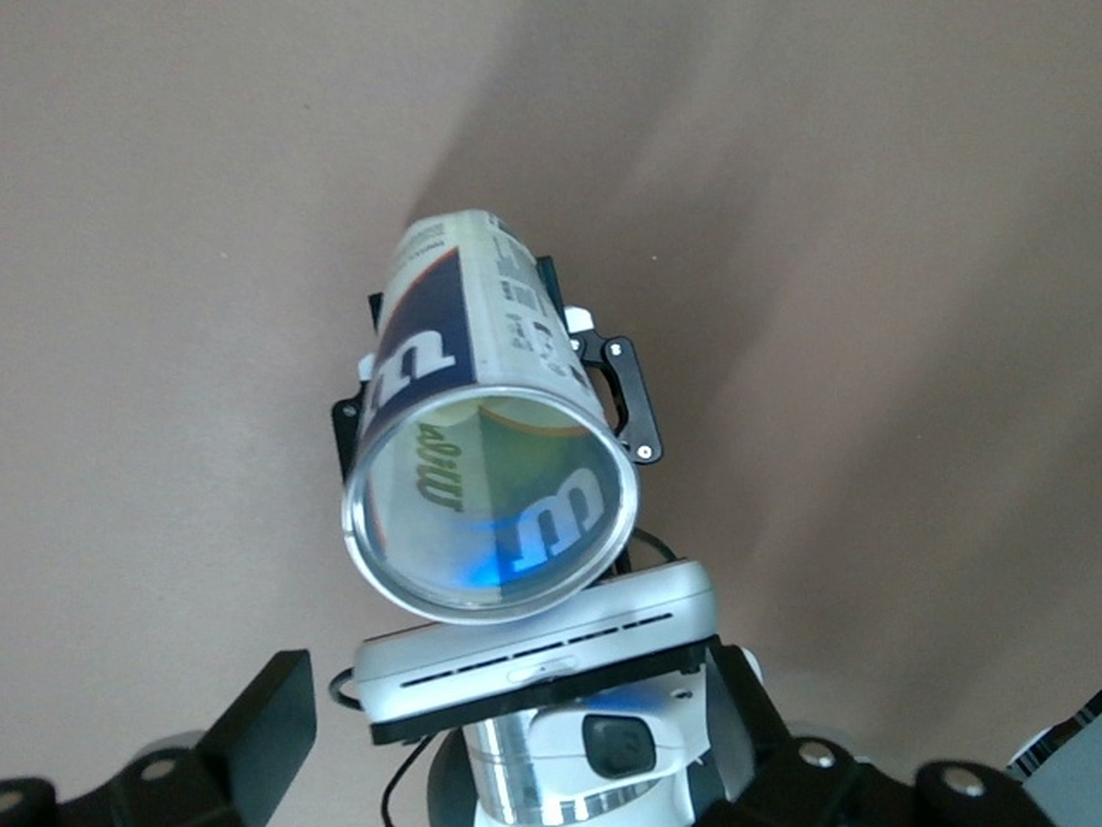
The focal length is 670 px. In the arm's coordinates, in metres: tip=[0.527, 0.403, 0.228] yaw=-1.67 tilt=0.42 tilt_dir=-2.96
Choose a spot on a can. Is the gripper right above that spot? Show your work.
Can: pixel (491, 486)
Where the gripper would land: (497, 518)
Gap right in the picture ≈ -0.001 m
Gap up in the picture ≈ 0.002 m
Picture right, in the arm's axes = (cos(yaw), sin(yaw)) = (cos(-1.67), sin(-1.67)) = (-0.099, -0.995)
Picture up, in the arm's axes = (-sin(yaw), cos(yaw)) = (0.995, -0.099)
Move = gap right × picture right + gap up × picture up = -0.001 × (-0.099, -0.995) + 0.002 × (0.995, -0.099) = (0.002, 0.001) m
Goal = tip + move = (0.527, 0.403) + (0.002, 0.001) = (0.529, 0.404) m
Distance to move = √(0.002² + 0.001²) = 0.002 m
Lined up (within 0.02 m)? 0.002 < 0.02, so yes
